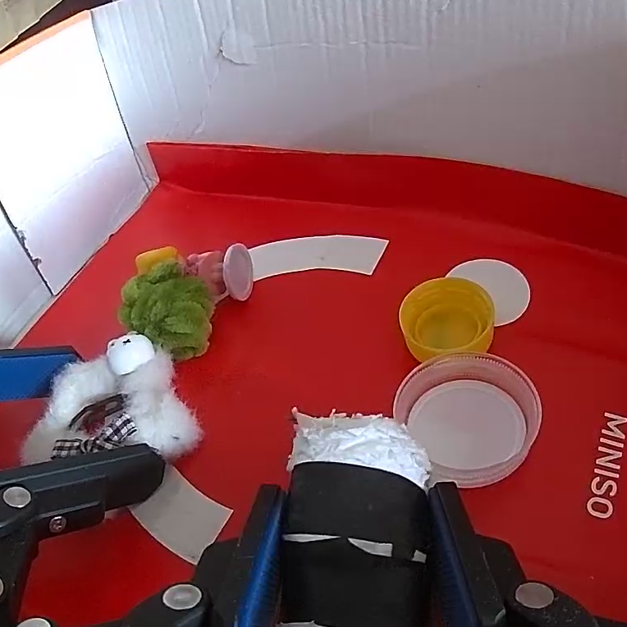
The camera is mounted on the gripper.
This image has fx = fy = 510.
* **the yellow cap at (x=446, y=320) breadth:** 3 centimeters
* **farthest of the black-and-white roll at (x=358, y=529) and the yellow cap at (x=446, y=320):** The yellow cap
